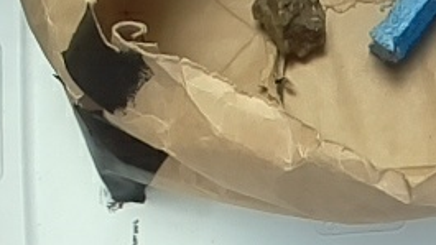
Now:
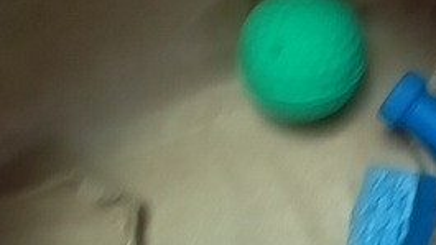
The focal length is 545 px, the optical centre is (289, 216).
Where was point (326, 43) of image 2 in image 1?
out of view
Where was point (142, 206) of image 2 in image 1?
out of view
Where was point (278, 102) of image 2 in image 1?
out of view
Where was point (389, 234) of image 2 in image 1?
out of view
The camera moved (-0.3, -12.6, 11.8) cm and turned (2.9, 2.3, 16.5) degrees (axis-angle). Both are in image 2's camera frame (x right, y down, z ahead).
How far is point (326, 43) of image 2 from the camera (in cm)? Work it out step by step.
Same point in image 1: out of view, so can't triangulate
Estimated depth ~ 15.6 cm
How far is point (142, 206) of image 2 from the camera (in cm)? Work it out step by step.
Same point in image 1: out of view, so can't triangulate
Estimated depth ~ 18.3 cm
